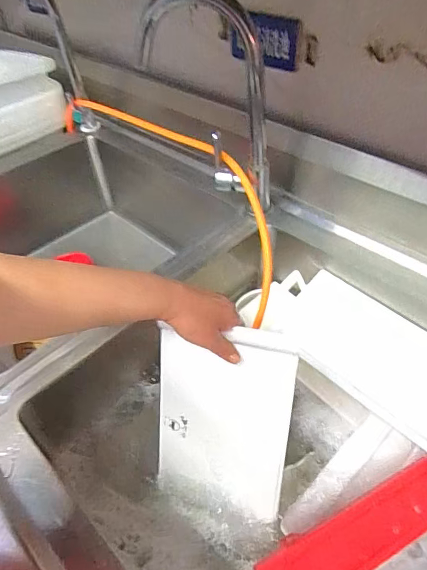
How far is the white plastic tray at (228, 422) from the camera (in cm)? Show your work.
Endpoints: (244, 326), (244, 517)
Physical span ≈ 24.9 cm
Span in the image = 517 − 326 = 191 px
Focal length ≈ 410 px
Distance = focal length × physical span / span in the image = 410 × 24.9 / 191 = 53.5 cm
